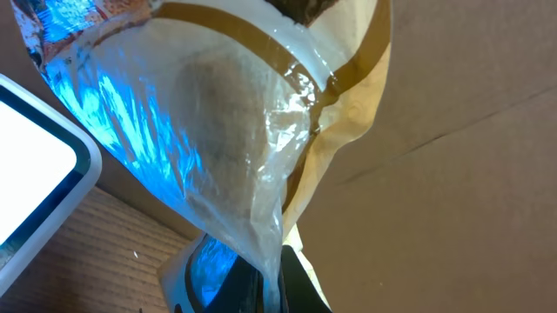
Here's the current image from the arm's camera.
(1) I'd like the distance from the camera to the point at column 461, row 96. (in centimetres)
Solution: 18.3 cm
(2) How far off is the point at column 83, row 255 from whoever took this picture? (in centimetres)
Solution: 21.0 cm
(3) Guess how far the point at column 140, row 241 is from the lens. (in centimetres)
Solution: 25.0 cm
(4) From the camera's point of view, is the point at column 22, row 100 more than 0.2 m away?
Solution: nope
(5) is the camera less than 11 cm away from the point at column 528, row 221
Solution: nope
